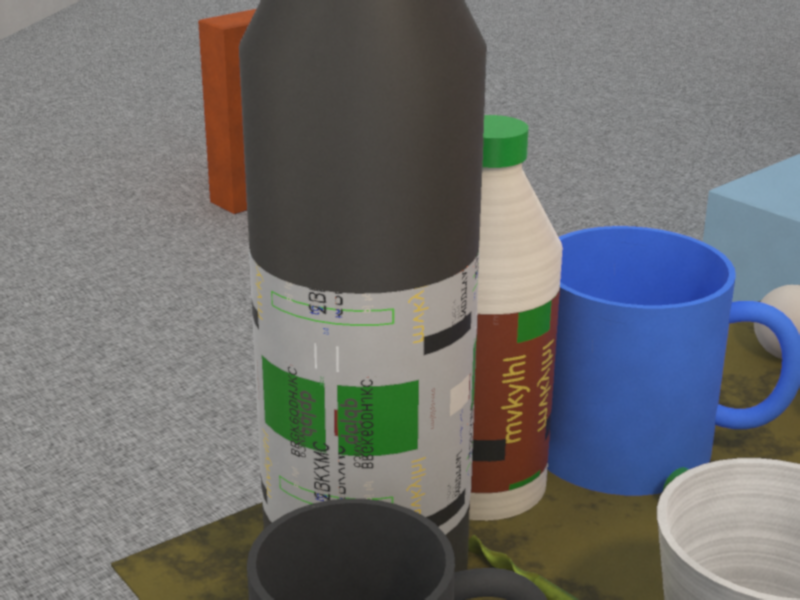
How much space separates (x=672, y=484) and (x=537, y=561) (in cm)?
10.3

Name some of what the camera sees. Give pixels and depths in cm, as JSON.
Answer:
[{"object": "mug", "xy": [648, 358], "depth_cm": 57.3}]

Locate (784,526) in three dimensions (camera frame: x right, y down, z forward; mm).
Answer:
(150, 88, 497)

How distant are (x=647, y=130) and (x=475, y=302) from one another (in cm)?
330.9

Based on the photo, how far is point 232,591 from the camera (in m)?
0.542

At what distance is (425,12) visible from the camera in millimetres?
421

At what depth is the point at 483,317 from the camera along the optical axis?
0.541m

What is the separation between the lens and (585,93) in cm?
400.0

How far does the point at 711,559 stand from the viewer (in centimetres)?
50.1

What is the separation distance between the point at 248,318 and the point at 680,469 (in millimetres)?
2072

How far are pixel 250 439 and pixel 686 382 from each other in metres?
1.687

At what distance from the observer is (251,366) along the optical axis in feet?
8.007

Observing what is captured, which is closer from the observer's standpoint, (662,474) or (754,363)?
(662,474)

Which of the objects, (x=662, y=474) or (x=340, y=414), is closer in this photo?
(x=340, y=414)

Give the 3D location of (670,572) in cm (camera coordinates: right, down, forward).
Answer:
(9.6, 9.7, 45.3)

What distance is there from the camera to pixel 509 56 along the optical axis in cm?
437.0

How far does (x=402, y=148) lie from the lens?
0.427 m
